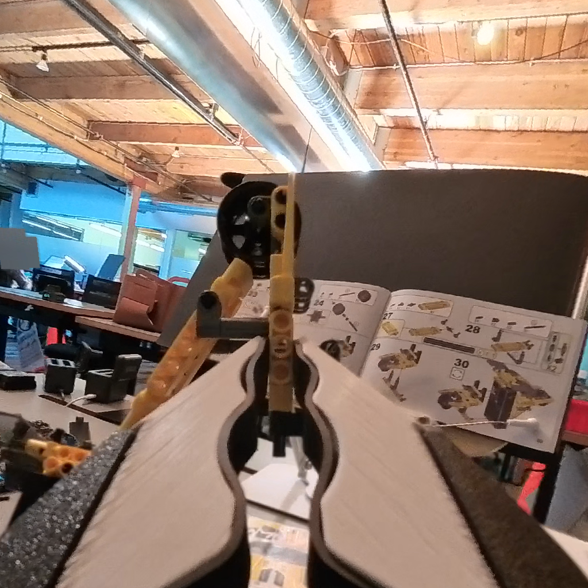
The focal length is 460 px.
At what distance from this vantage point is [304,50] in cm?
347.4

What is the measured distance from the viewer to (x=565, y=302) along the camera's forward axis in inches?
17.20

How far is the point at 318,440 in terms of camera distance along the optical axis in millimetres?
96

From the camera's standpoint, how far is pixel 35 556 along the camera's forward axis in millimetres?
62

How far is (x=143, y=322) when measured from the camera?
2.395 m

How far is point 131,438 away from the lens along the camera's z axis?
0.088m

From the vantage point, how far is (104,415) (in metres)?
0.712

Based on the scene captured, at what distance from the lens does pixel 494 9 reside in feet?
10.853
